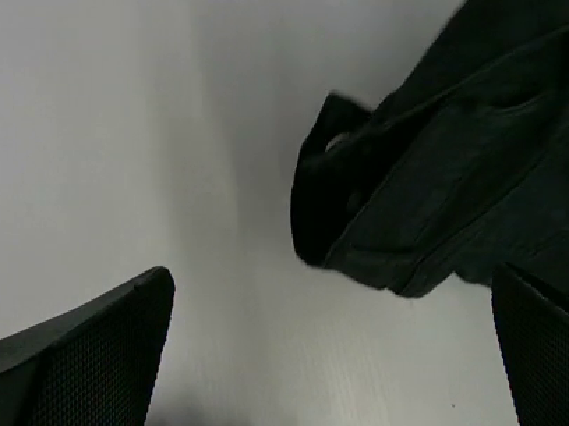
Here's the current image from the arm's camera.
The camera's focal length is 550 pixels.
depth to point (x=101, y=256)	0.429 m
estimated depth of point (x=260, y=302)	0.448 m
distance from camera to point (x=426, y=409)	0.463 m
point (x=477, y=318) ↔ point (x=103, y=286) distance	0.320 m
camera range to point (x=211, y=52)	0.472 m
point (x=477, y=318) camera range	0.485 m
